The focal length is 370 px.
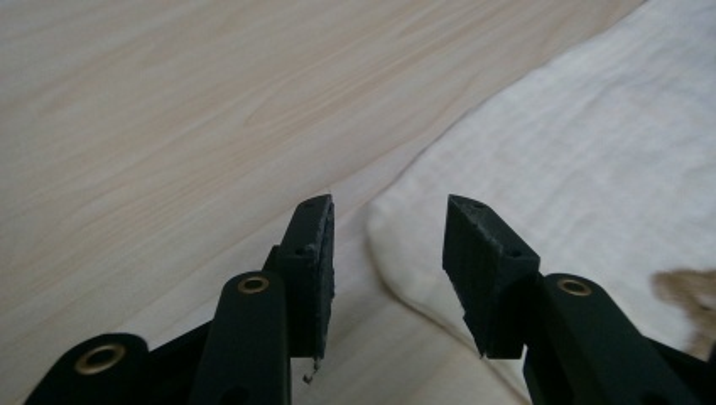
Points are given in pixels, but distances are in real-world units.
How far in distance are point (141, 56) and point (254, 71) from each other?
0.063m

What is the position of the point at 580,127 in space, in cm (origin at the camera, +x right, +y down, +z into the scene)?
(10.5, -3.6, 17.3)

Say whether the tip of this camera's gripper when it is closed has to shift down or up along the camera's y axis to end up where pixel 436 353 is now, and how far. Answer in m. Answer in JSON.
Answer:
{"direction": "down", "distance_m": 0.044}

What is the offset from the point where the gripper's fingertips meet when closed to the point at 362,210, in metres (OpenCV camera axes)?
(-0.008, -0.004, 0.038)

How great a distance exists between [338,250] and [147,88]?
0.431ft

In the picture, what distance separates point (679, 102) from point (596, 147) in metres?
0.058

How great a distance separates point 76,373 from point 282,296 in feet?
0.102

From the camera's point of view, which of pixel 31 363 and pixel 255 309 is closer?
pixel 255 309

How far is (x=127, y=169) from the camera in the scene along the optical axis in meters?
0.161

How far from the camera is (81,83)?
0.185m

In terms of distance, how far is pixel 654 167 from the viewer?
0.532ft

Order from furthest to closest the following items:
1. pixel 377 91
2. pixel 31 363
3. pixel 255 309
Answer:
pixel 377 91
pixel 31 363
pixel 255 309

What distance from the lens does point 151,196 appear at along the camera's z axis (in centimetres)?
15.4

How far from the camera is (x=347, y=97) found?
0.596 feet

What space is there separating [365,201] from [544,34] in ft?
0.487

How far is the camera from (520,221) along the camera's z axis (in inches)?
5.88

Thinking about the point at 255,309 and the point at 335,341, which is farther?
the point at 335,341

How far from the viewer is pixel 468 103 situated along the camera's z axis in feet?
0.590

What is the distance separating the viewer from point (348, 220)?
149 millimetres

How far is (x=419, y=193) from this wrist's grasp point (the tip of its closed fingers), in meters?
0.046

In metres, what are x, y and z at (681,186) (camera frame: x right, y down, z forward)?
(0.140, -0.007, 0.157)

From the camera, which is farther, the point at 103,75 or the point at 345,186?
the point at 103,75

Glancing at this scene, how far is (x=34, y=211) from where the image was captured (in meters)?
0.151

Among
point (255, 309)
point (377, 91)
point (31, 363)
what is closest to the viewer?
point (255, 309)

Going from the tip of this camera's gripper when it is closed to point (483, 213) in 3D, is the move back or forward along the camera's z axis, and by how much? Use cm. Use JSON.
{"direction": "back", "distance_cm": 2.4}

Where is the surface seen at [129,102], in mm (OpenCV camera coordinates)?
(-113, -50, 180)

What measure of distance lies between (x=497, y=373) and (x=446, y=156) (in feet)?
0.293
